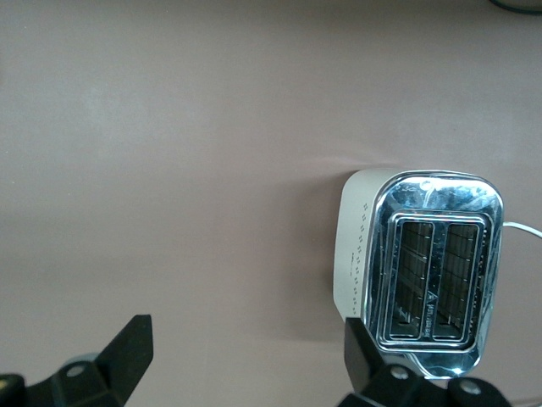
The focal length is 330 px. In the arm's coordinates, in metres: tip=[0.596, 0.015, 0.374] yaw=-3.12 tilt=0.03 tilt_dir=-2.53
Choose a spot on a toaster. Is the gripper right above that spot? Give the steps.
Toaster: at (423, 271)
Where the gripper would land: (259, 218)
Error right in the picture ~ 0.194 m
Error up in the picture ~ -0.044 m
Picture right, in the arm's axes = (cos(yaw), sin(yaw)) = (cos(-3.12), sin(-3.12)) = (-1.000, -0.022)
Picture up, in the arm's axes = (-sin(yaw), cos(yaw)) = (0.022, -1.000)
Move = error right * picture right + error up * picture up = 0.194 * (-1.000, -0.022) + (-0.044) * (0.022, -1.000) = (-0.195, 0.040) m
New position = tip + move = (0.596, 0.015) + (-0.195, 0.040) = (0.401, 0.055) m
Distance to move = sqrt((-0.195)**2 + 0.040**2) = 0.199 m
Lined up (within 0.02 m)? 0.199 >= 0.02, so no
